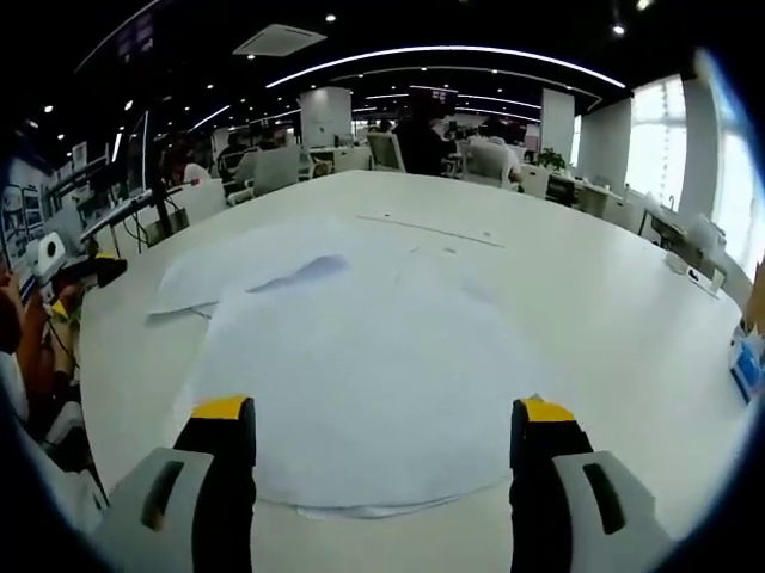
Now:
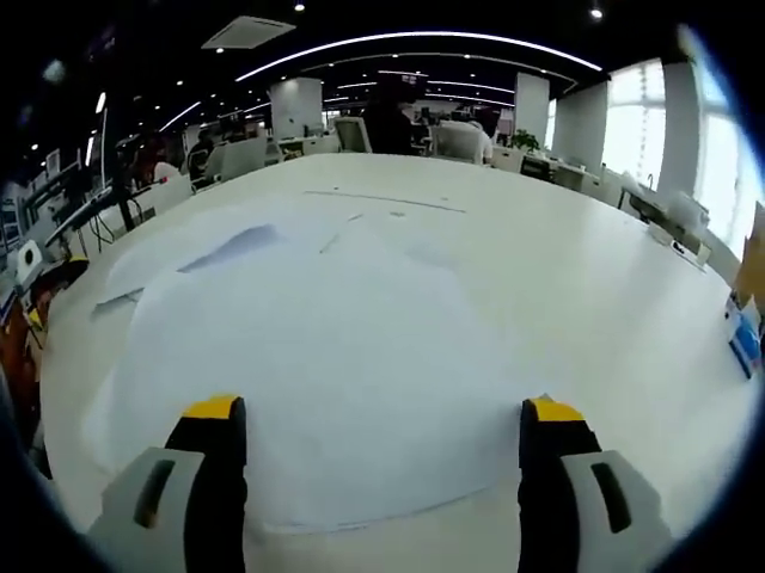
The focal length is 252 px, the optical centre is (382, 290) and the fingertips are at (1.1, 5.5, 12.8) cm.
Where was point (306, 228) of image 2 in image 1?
[372, 258]
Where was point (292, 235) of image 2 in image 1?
[360, 265]
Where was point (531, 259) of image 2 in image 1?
[562, 294]
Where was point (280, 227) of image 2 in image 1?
[348, 257]
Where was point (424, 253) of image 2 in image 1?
[477, 288]
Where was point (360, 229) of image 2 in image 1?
[418, 261]
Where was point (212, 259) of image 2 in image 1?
[282, 282]
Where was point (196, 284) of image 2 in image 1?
[274, 307]
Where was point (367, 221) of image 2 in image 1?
[423, 253]
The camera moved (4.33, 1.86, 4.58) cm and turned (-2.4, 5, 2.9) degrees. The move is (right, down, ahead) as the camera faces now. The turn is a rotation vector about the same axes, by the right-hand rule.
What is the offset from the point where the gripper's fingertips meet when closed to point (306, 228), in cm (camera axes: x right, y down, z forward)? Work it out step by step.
Same point in image 1: (372, 258)
Lens distortion: too large to triangulate
Estimated depth ≈ 28.6 cm
Right of the camera ≈ -9.1 cm
Down from the camera ≈ -7.4 cm
Offset = (right, down, depth) - fingertips = (-9.1, -7.4, 28.6) - (1.1, 5.5, 12.8) = (-10.2, -12.9, 15.8) cm
Would closing now pinch that exact spot? no
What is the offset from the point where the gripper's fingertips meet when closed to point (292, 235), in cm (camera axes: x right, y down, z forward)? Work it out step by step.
Same point in image 1: (360, 265)
Lens distortion: too large to triangulate
Estimated depth ≈ 27.2 cm
Right of the camera ≈ -10.4 cm
Down from the camera ≈ -6.3 cm
Offset = (right, down, depth) - fingertips = (-10.4, -6.3, 27.2) - (1.1, 5.5, 12.8) = (-11.5, -11.8, 14.4) cm
Would closing now pinch that exact spot? no
